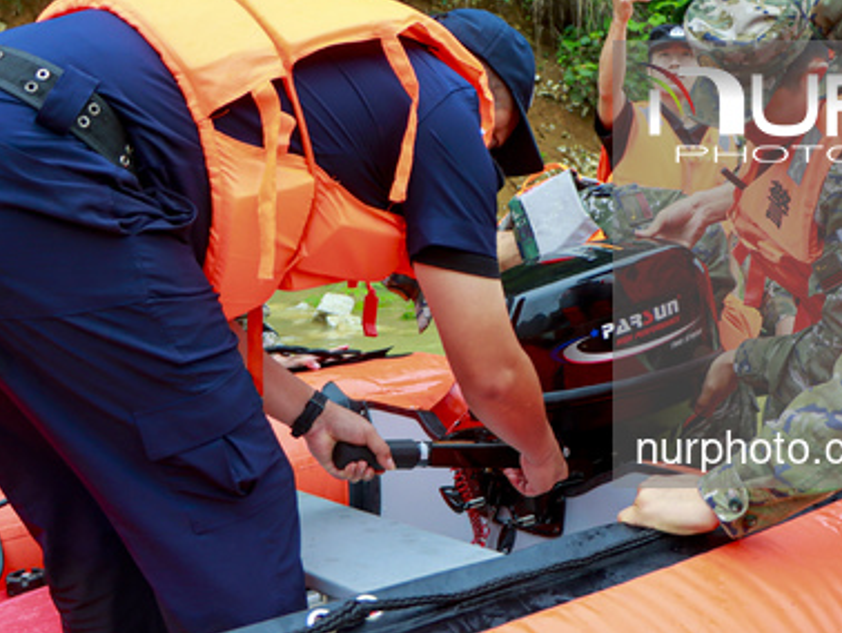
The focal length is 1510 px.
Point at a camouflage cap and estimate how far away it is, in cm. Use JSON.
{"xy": [749, 23], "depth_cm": 268.6}
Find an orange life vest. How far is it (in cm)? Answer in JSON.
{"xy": [255, 63], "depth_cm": 181.6}
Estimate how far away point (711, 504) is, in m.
1.913
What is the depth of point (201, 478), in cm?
178.3
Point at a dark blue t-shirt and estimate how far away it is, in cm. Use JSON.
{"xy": [333, 123], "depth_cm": 188.9}
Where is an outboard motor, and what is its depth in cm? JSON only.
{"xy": [586, 375], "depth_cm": 248.6}
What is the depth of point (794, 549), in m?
1.984
